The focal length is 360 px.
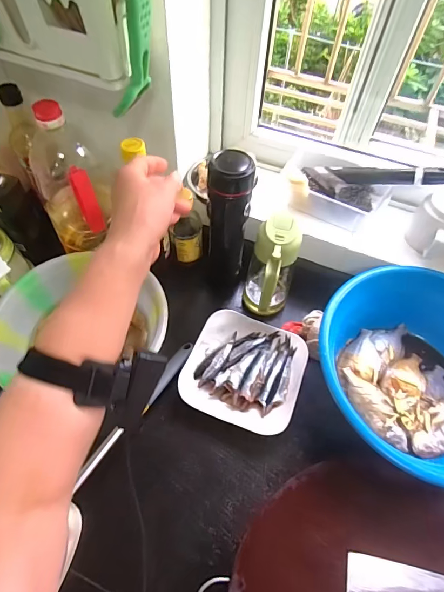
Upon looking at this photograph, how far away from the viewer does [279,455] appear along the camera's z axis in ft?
1.62

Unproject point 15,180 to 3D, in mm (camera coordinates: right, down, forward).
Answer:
(-322, -180, 556)

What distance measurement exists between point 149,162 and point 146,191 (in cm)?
8.2

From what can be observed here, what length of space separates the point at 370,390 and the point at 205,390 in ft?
0.79

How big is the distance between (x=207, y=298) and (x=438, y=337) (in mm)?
404

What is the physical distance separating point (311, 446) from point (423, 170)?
0.43m

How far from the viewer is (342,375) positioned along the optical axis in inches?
20.89

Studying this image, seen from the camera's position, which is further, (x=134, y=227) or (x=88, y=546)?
(x=88, y=546)

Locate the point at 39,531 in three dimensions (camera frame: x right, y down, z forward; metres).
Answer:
(-0.119, 0.153, 0.232)

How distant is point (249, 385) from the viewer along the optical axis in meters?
0.52

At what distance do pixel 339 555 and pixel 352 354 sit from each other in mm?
264

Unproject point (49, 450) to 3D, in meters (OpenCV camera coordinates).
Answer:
(-0.122, 0.110, 0.254)

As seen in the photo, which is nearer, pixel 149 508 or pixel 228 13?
pixel 149 508

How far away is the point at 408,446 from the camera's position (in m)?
0.49

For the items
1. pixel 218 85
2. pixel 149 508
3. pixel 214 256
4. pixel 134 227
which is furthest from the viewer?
pixel 214 256

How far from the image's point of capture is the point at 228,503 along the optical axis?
46.3 cm

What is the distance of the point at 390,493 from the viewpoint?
1.454 feet

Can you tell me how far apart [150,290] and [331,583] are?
0.43 m

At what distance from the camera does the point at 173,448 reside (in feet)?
1.64

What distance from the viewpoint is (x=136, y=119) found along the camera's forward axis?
55.0cm

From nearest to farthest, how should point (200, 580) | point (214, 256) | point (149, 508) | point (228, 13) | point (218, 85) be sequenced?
point (200, 580)
point (149, 508)
point (228, 13)
point (218, 85)
point (214, 256)

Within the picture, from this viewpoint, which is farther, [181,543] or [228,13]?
[228,13]

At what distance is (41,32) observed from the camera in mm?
381
